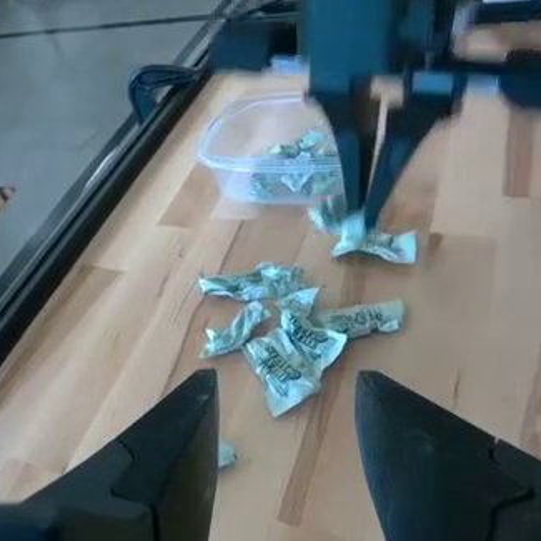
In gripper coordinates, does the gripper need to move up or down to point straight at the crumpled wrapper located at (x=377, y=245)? Down.
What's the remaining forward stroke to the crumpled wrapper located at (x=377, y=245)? Approx. 0.265 m.
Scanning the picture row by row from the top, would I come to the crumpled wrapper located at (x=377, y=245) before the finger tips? Yes.
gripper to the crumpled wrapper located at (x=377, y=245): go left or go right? Right.
